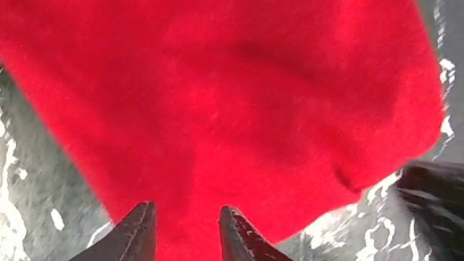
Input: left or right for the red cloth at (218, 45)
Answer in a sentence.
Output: Relative to the end effector, the red cloth at (218, 45) falls on the right.
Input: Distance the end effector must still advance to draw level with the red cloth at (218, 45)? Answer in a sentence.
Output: Moving straight along its axis, the tool tip reaches the level of the red cloth at (218, 45) after 8.9 cm.
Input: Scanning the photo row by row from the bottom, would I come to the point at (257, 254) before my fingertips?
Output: Yes.
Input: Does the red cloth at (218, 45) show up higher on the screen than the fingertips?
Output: Yes.
